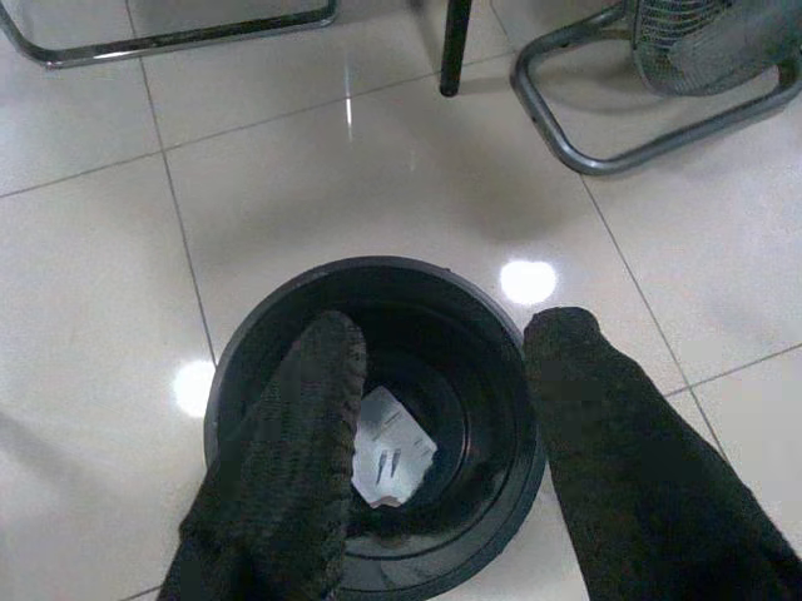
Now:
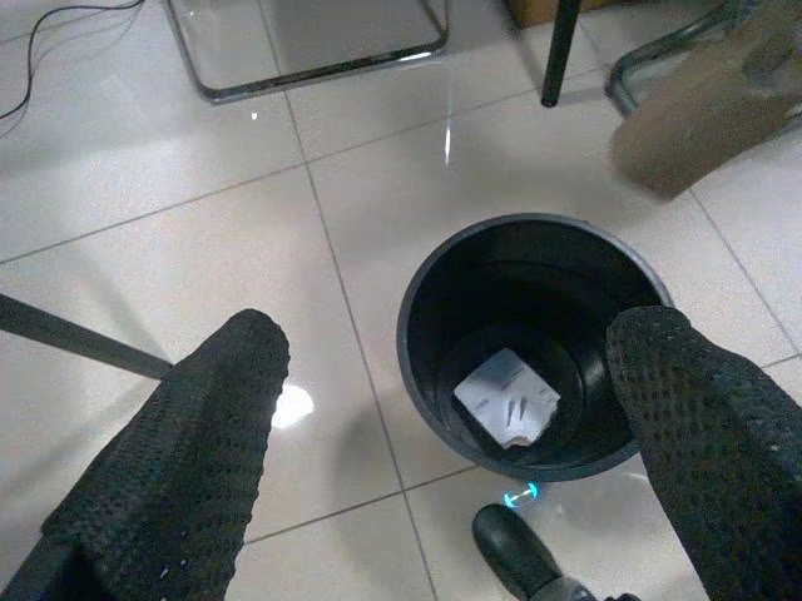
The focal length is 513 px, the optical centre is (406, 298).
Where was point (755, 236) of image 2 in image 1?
[656, 254]
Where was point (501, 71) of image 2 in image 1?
[398, 50]
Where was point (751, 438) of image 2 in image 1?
on the gripper
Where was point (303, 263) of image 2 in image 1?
[154, 274]
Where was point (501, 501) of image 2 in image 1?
hidden
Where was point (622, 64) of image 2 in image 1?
[529, 51]
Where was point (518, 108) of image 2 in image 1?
[416, 95]
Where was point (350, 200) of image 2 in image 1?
[213, 199]
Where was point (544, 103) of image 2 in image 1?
[443, 91]
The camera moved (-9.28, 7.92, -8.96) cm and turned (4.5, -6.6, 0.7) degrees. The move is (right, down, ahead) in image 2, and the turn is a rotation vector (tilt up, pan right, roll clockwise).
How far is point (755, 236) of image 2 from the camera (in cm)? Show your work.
Match in image 1: (656, 254)
Lens distortion: small
Without the rotation = (656, 254) rotated by (-4.5, 6.6, -0.7) degrees = (732, 289)
Shift in y = 289 - 236 = 53 px
Pixels from centre = 289 - 298 = -9 px
Depth = (focal length · move down - pixels from centre · move ahead) / shift = (513 · 7.92 - (-9) · (-8.96)) / 53 = (4062.96 - 80.64) / 53 = 3982.32 / 53 = 75.1 cm
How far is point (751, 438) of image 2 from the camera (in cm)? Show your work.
Match in image 1: it moves with the camera, so can't triangulate
Depth ≈ 6.2 cm
